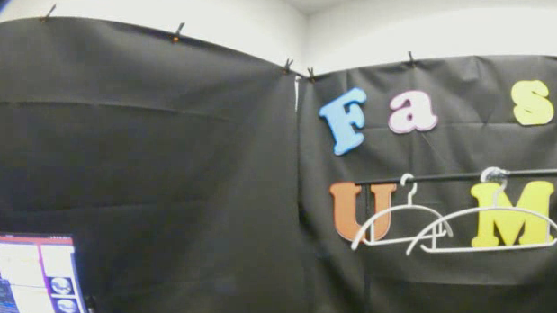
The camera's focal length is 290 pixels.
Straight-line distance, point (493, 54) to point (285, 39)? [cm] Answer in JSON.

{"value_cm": 144.7}

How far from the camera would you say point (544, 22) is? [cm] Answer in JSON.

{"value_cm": 101.4}

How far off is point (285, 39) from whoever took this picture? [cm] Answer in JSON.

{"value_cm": 200.4}

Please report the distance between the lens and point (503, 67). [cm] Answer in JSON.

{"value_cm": 87.5}

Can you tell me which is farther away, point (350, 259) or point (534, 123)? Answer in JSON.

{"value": "point (350, 259)"}

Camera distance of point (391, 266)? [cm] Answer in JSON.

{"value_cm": 98.4}

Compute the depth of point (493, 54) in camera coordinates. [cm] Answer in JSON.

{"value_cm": 91.0}

